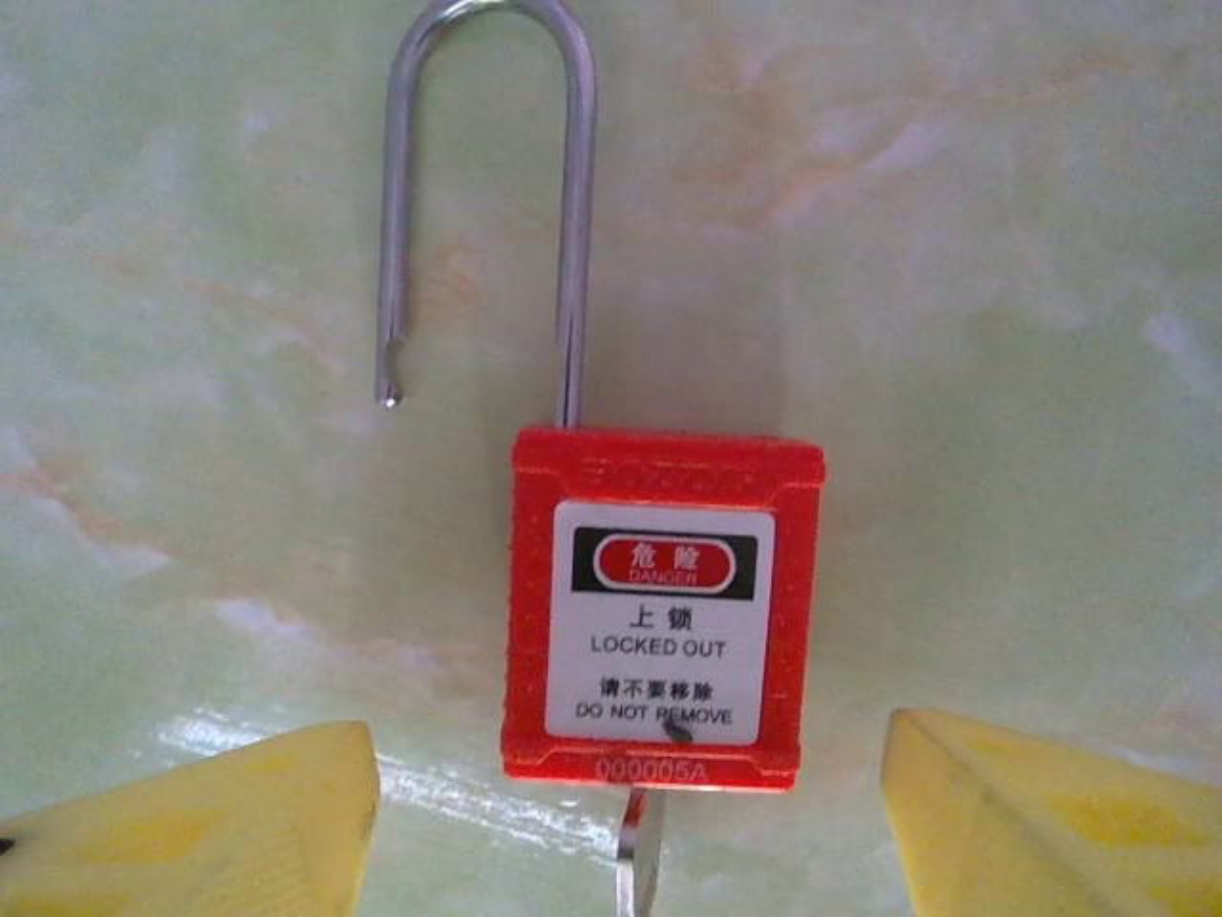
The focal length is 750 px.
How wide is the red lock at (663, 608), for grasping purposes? roughly 4 cm
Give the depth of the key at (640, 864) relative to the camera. roughly 11 cm
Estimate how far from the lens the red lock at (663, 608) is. roughly 9 cm
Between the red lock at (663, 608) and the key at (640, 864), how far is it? roughly 5 cm
